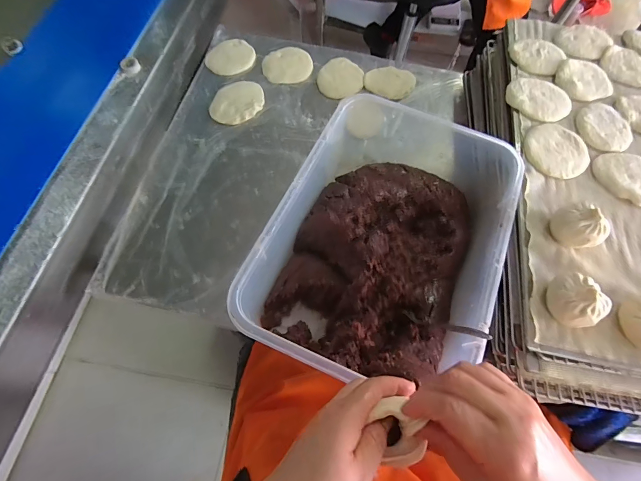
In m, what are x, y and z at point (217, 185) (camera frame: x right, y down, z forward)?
(-0.173, -0.092, 0.575)

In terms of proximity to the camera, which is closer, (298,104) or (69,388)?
(298,104)

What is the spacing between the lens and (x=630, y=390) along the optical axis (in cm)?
37.8

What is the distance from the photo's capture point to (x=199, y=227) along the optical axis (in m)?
0.544

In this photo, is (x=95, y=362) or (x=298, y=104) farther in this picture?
(x=95, y=362)

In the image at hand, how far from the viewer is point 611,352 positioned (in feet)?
1.237

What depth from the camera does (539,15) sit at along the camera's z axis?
1.753 metres

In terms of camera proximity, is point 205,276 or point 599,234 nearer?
point 599,234

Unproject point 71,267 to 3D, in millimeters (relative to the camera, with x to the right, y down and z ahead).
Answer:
(-374, 40, 515)

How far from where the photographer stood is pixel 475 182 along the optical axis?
586mm

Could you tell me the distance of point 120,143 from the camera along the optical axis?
56.9 cm

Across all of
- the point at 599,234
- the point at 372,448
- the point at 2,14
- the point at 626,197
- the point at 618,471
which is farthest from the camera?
the point at 2,14

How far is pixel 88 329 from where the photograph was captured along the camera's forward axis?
121.8 centimetres

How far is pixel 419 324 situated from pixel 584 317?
0.565ft

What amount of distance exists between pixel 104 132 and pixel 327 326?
46.8 centimetres

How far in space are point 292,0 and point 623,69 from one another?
1.029 meters

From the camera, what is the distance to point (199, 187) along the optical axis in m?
0.573

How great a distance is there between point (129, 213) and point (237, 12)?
1.635 meters

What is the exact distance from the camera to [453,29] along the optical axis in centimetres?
174.3

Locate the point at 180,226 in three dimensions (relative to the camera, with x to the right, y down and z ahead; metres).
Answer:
(-0.222, -0.022, 0.543)

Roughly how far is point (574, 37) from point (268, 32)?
1.600 metres

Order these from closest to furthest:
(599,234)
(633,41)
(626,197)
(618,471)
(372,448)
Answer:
(372,448)
(599,234)
(626,197)
(633,41)
(618,471)

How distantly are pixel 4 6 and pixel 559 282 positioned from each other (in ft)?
6.520
